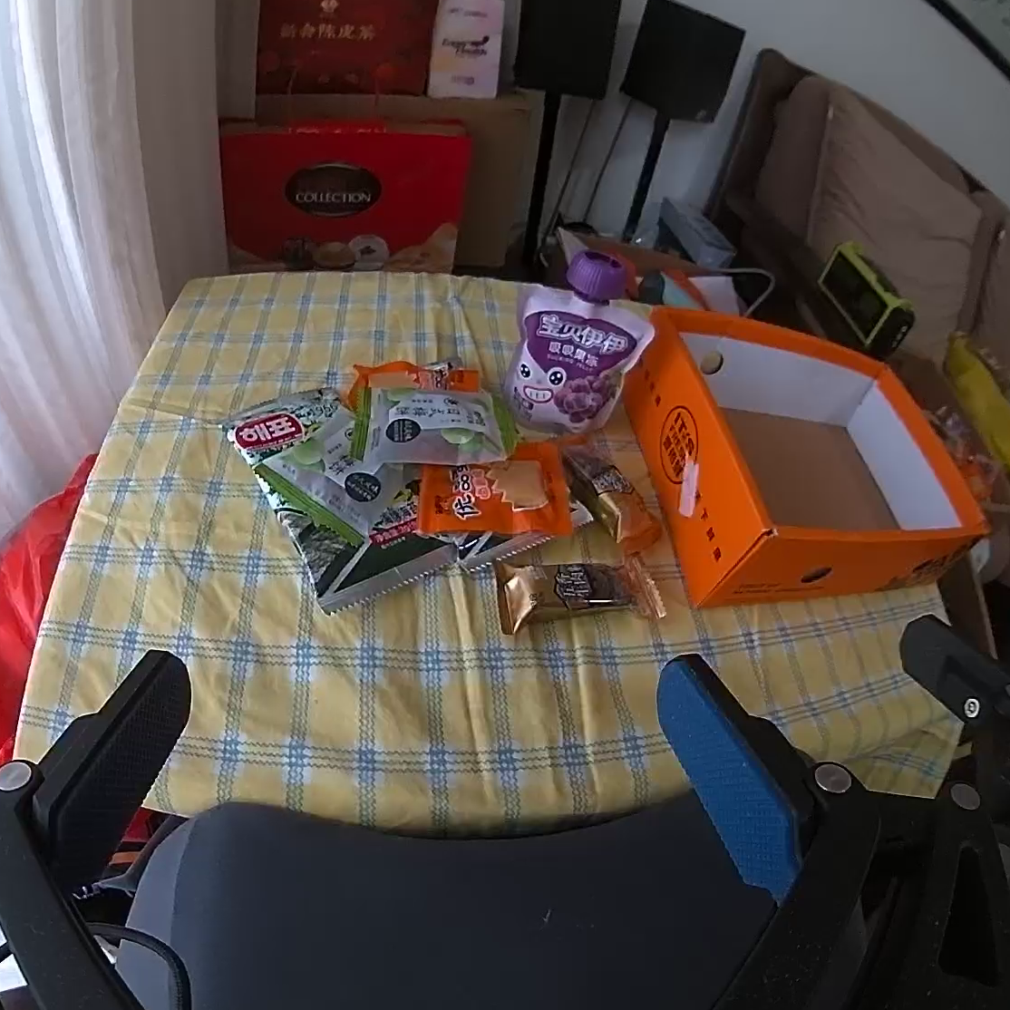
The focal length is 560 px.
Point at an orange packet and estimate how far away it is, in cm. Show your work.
Position in the image: (464, 499)
Edges: (421, 486), (568, 490)
Size in pixels = √((568 - 421)² + (490 - 486)²) = 147 px
Physical size ≈ 7.8 cm
Distance from the camera = focal length · physical size / size in pixels = 560 · 7.8 / 147 = 29.7 cm
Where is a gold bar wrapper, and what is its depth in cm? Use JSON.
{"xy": [565, 589], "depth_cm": 24.9}
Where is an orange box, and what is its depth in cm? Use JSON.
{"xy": [822, 482], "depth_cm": 34.4}
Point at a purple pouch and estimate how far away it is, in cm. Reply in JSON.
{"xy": [580, 344], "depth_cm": 29.9}
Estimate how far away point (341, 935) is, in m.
0.15
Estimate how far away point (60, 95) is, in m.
0.23
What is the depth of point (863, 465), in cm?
36.3
